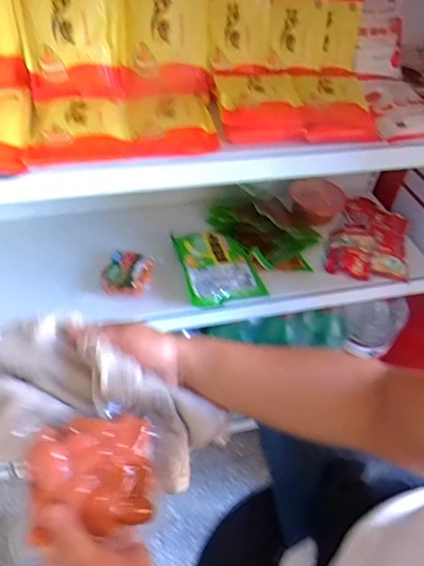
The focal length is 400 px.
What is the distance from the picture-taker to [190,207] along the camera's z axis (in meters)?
0.870

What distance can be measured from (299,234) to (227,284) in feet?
0.606

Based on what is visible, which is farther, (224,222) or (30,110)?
(224,222)

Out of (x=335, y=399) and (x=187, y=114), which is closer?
(x=335, y=399)

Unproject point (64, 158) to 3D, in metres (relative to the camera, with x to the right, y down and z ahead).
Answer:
(-0.167, -0.142, 0.452)

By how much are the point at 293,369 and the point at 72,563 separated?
8.95 inches

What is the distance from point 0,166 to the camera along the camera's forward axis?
426mm

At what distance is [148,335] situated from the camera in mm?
390

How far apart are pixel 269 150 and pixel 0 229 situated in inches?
25.04

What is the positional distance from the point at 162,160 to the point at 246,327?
0.459 meters

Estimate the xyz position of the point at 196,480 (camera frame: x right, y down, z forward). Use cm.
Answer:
(-3.8, 49.0, 102.5)

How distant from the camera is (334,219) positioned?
0.928 metres

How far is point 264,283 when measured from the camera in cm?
77.0

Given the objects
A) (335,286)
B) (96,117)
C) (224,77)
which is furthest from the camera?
(335,286)

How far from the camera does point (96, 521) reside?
1.057ft

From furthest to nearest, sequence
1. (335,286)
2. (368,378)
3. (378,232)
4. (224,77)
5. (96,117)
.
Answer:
(378,232)
(335,286)
(224,77)
(96,117)
(368,378)

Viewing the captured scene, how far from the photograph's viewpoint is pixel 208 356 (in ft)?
1.284

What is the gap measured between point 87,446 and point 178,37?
527mm

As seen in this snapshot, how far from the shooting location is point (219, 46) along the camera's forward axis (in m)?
0.575

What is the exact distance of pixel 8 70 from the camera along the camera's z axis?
0.541 m

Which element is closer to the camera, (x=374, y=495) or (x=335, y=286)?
(x=374, y=495)

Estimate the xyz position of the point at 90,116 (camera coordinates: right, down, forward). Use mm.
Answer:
(-155, -212, 507)

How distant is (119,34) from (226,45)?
0.500 ft
